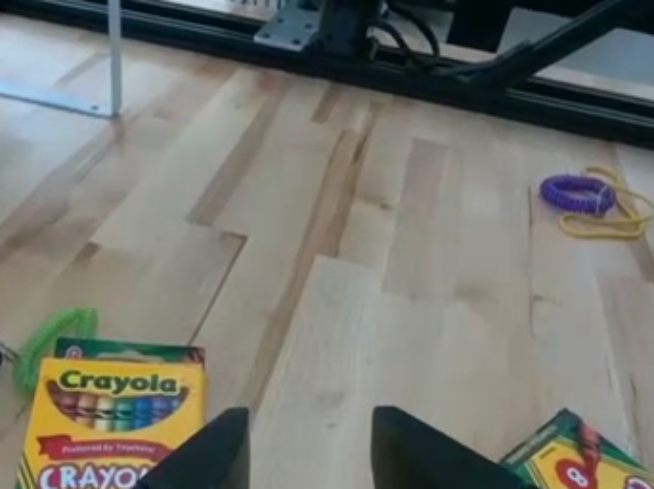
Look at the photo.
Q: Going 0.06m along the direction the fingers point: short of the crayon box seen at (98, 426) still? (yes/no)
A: yes
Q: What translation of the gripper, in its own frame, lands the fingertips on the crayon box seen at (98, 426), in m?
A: left: 0.077, then down: 0.072, then forward: 0.127
